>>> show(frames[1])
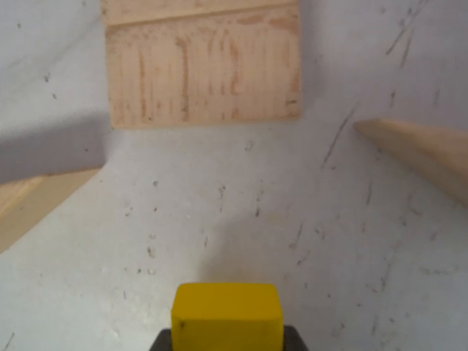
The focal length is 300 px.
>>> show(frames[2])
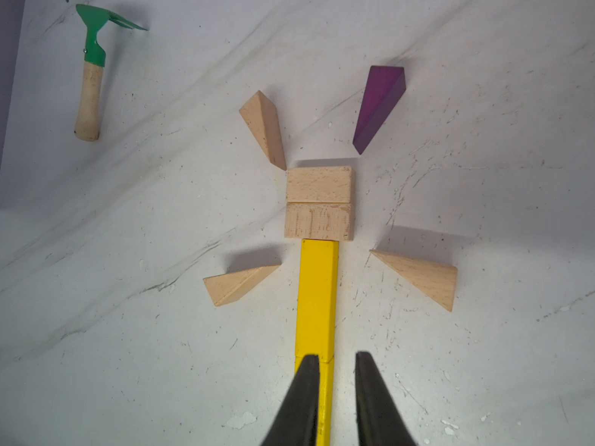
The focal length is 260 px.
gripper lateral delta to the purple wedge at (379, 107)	right: 3.4 cm
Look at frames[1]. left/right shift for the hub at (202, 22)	left: 0.8 cm
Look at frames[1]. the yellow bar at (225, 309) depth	8.1 cm
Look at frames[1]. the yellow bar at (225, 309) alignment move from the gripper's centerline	left: 0.0 cm, then up: 2.1 cm
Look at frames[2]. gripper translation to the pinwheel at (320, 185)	left: 1.4 cm, then up: 1.7 cm, then forward: 15.0 cm
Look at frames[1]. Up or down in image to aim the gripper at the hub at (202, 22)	up
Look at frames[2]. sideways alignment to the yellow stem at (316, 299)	left: 1.7 cm
